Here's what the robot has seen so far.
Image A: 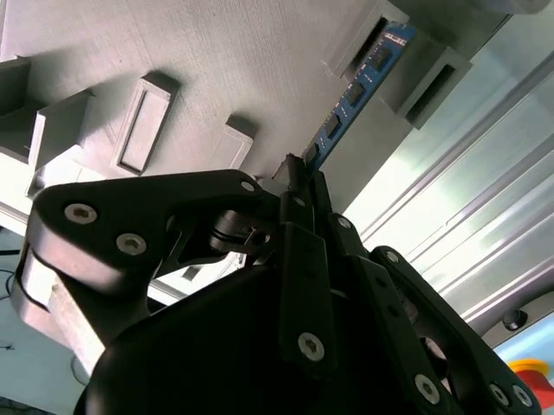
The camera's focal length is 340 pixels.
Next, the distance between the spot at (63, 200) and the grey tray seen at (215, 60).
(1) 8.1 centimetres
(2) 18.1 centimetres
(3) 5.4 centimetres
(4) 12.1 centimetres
(4) 12.1 centimetres
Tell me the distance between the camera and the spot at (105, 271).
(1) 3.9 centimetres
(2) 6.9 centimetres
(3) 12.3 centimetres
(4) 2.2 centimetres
(2) 6.9 centimetres
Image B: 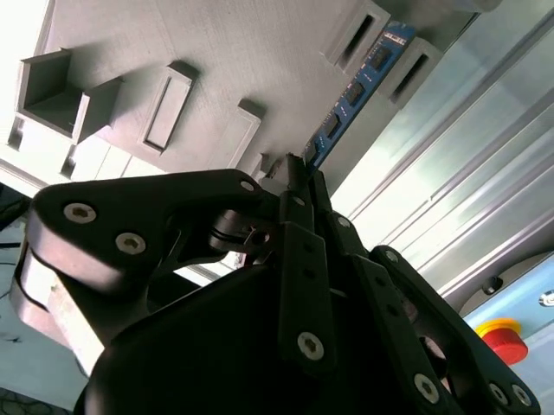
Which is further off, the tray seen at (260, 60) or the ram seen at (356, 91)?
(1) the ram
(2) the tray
(2) the tray
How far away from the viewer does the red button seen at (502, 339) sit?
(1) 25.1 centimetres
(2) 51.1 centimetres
(1) 25.1 centimetres
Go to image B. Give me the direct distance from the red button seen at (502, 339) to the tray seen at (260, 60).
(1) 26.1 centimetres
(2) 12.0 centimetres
(1) 26.1 centimetres
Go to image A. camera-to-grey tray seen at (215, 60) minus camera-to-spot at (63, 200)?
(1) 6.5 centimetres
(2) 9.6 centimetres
(2) 9.6 centimetres
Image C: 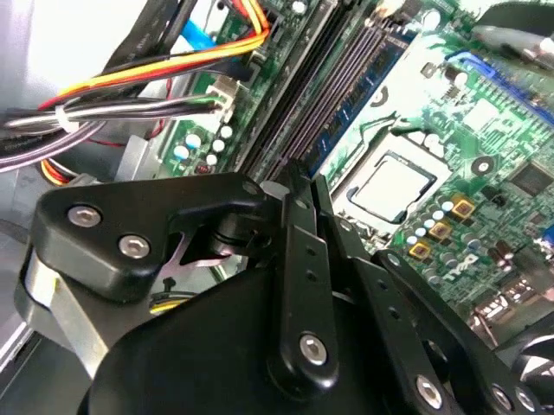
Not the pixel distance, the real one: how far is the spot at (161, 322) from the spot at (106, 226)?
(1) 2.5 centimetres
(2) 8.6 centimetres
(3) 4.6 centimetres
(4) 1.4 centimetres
(1) 2.5 centimetres
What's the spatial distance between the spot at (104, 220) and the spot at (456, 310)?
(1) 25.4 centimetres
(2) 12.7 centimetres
(1) 25.4 centimetres
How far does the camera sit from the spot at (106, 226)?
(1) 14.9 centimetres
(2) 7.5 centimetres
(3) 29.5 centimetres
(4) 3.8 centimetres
(2) 7.5 centimetres
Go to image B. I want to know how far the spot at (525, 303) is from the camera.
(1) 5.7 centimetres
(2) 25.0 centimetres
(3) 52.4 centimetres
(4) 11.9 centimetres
(2) 25.0 centimetres
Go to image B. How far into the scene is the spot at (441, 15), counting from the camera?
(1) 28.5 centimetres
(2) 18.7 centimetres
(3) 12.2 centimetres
(2) 18.7 centimetres
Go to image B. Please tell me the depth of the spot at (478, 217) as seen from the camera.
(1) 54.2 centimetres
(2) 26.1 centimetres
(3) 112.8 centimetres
(2) 26.1 centimetres
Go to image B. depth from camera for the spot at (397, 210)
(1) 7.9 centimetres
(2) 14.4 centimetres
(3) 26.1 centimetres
(3) 26.1 centimetres
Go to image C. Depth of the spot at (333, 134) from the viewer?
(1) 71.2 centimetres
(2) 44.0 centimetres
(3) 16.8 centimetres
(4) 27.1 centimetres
(3) 16.8 centimetres
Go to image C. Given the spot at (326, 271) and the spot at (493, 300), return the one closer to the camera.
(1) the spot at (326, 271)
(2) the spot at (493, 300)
(1) the spot at (326, 271)
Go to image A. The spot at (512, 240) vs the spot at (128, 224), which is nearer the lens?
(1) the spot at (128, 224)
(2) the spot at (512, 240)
(1) the spot at (128, 224)
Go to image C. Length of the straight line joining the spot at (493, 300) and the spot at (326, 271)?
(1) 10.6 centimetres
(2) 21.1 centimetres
(2) 21.1 centimetres
